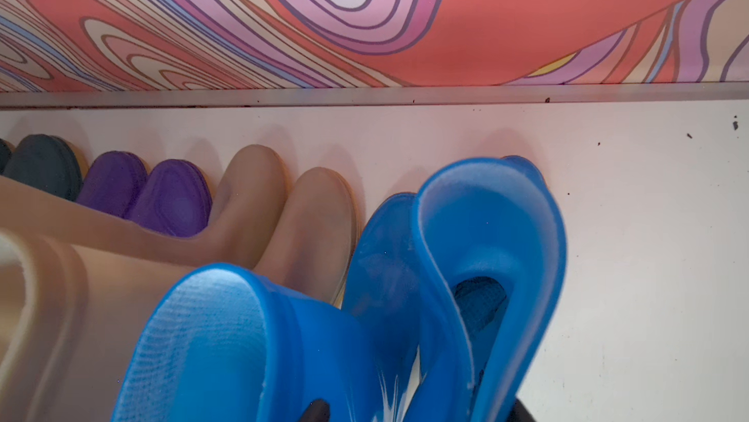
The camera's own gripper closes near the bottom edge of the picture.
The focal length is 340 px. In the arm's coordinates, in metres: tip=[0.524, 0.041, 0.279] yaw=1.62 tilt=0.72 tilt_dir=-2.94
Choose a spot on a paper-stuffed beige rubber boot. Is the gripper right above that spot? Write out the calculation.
Paper-stuffed beige rubber boot: pixel (243, 190)
Where the gripper would land: (451, 343)
Error right in the picture ≈ -0.212 m
Error up in the picture ≈ 0.142 m
Picture right, in the arm's axes = (cos(yaw), sin(yaw)) = (cos(1.62), sin(1.62)) = (-0.049, 0.999)
Picture up, in the arm's axes = (-sin(yaw), cos(yaw)) = (-0.999, -0.049)
Move = error right * picture right + error up * picture up = -0.212 * (-0.049, 0.999) + 0.142 * (-0.999, -0.049) = (-0.131, -0.219) m
Target = tip + move = (0.524, 0.041) + (-0.131, -0.219) = (0.393, -0.178) m
Length of the move = sqrt((-0.131)^2 + (-0.219)^2) = 0.255 m
Lined up (within 0.02 m)? 0.255 >= 0.02, so no
